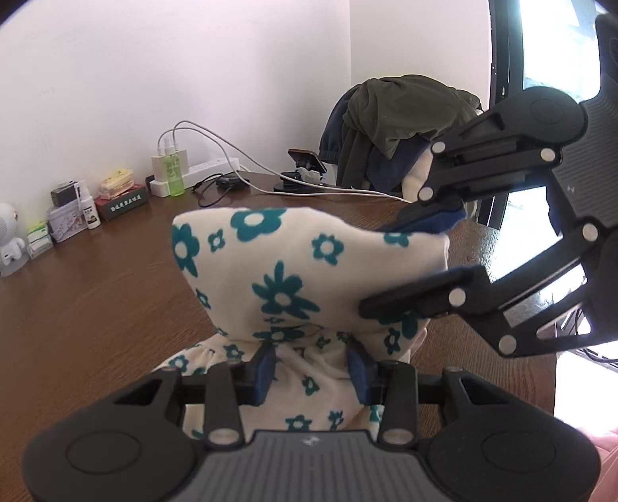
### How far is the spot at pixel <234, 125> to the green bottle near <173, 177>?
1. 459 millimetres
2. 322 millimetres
2

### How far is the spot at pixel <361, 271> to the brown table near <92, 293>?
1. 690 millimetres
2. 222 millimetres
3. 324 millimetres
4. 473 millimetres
3

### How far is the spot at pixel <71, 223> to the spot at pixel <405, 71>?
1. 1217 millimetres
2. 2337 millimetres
1

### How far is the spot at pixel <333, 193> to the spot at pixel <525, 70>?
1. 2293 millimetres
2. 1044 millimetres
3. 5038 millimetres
2

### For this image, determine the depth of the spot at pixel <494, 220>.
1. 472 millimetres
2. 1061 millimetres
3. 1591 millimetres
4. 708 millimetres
2

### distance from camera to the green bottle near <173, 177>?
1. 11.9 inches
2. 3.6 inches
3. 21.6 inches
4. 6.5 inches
3

